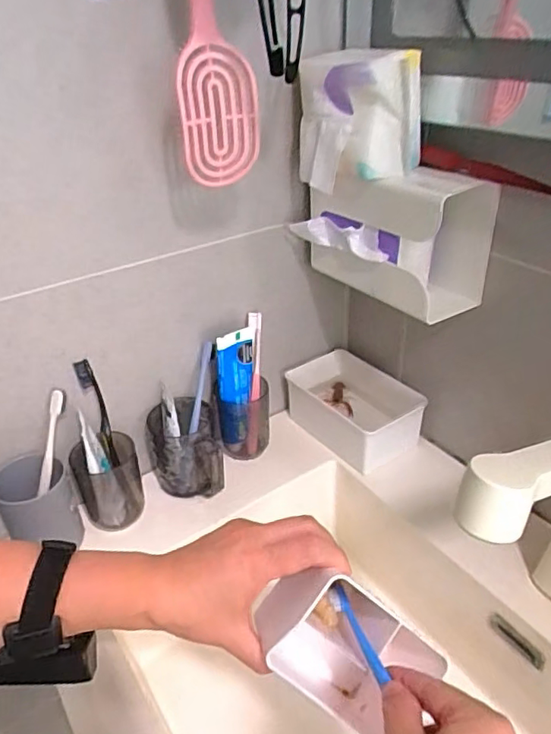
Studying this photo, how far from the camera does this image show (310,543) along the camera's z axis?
1.305 ft

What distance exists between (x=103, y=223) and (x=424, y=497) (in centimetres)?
47.7

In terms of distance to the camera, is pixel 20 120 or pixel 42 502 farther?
pixel 42 502

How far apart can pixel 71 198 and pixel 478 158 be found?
396 millimetres

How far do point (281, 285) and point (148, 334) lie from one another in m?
0.187

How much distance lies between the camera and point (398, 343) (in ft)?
2.447

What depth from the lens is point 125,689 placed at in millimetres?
486

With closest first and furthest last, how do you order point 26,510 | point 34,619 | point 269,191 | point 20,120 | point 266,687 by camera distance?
point 34,619
point 20,120
point 26,510
point 266,687
point 269,191

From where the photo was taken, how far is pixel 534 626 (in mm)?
534

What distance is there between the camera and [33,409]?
1.881 feet

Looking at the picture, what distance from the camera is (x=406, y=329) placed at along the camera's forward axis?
72.6cm

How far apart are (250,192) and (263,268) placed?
0.092 metres

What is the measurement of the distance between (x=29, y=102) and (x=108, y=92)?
7.6 cm

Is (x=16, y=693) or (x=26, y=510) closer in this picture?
(x=26, y=510)

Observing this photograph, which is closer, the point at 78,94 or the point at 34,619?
the point at 34,619

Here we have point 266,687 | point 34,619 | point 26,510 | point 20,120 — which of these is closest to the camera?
point 34,619

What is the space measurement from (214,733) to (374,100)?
66.5cm

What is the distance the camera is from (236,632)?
0.388 meters

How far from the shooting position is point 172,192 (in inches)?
22.52

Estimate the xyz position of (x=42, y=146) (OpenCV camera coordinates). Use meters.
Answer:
(-0.202, -0.191, 0.479)

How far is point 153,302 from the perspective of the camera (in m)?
0.608

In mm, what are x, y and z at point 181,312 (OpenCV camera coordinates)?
(-108, -63, 636)

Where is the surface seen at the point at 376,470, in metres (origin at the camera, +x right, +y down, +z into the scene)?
(0.128, 0.132, 0.701)
